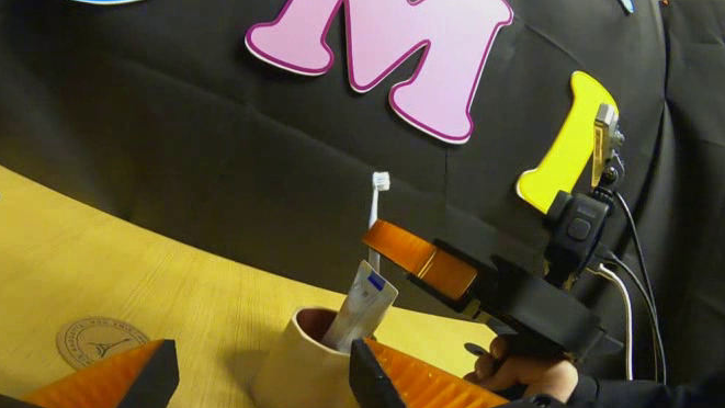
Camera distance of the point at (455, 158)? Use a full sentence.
Along the camera's viewing axis, the point at (455, 158) is 52.6 centimetres out.
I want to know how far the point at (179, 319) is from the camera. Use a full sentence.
The point at (179, 319) sits 29.6 centimetres from the camera.
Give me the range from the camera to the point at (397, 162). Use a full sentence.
The distance between the camera and the point at (397, 162) comes out to 50.4 centimetres.
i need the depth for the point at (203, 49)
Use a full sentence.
The camera sees the point at (203, 49) at a depth of 37.4 centimetres.
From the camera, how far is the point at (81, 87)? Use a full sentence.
The distance between the camera and the point at (81, 87) comes out to 34.1 centimetres.
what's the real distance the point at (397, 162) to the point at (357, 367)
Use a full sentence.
The Euclidean distance from the point at (397, 162) to the point at (357, 367) measures 39.5 centimetres.
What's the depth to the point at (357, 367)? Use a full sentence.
The camera is separated from the point at (357, 367) by 14.1 centimetres.
